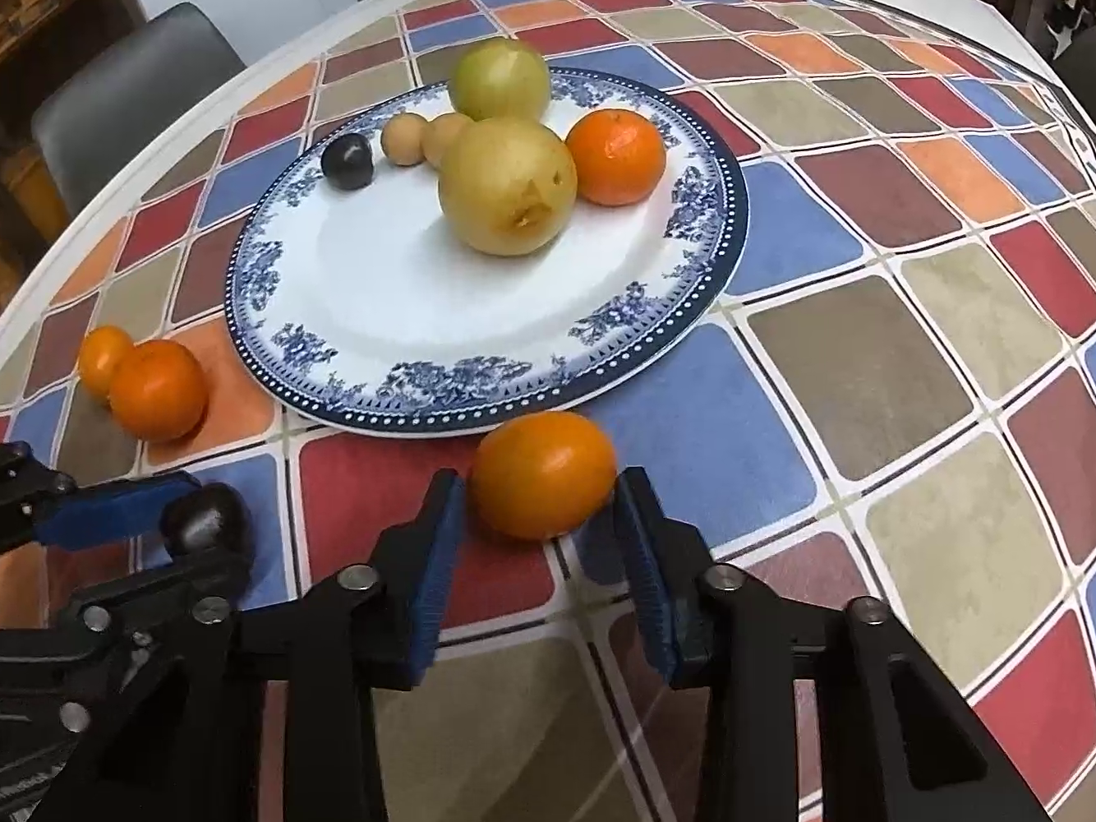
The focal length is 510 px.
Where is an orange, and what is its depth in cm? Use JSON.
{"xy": [542, 473], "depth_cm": 11.0}
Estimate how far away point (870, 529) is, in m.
0.11
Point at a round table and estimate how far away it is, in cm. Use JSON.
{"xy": [943, 274], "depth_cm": 15.9}
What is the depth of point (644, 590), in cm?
8.5
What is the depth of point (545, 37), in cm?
32.3
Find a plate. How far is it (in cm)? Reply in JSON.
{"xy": [499, 307], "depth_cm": 17.2}
